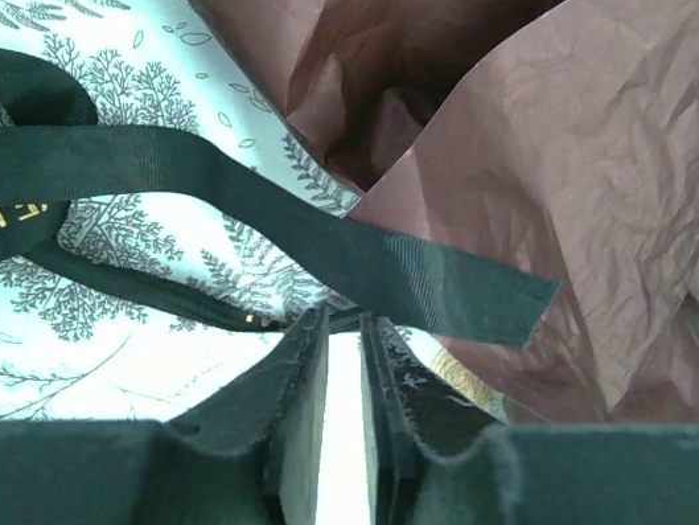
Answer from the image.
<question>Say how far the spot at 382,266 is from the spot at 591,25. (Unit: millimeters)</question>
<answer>97 millimetres</answer>
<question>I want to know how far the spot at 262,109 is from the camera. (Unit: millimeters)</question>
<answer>227 millimetres</answer>
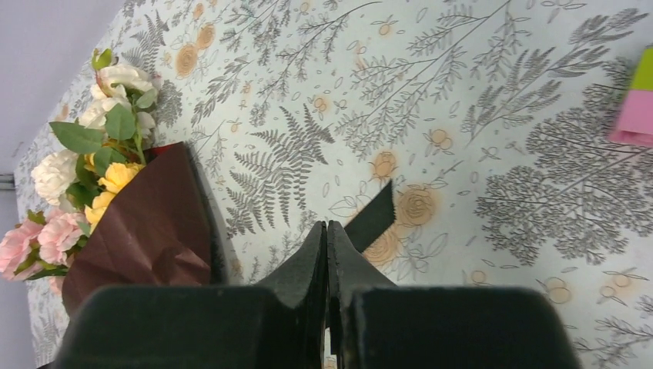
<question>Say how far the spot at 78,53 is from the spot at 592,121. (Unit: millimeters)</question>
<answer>691 millimetres</answer>
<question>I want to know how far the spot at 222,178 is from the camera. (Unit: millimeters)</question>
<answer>350 millimetres</answer>
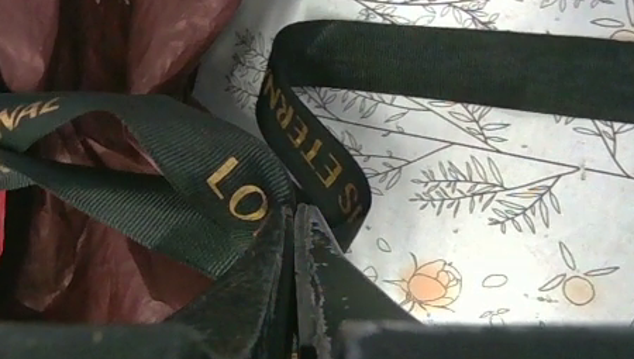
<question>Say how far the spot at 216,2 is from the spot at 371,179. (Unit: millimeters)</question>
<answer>82 millimetres</answer>
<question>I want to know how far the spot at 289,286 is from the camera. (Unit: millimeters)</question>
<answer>99 millimetres</answer>
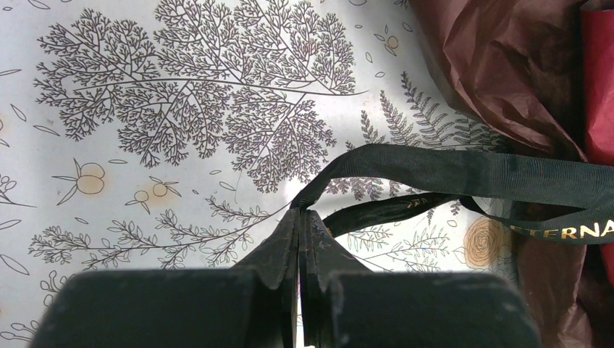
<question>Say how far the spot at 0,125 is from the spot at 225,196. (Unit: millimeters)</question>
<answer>100 millimetres</answer>
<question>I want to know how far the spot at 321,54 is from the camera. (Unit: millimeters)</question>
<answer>175 millimetres</answer>
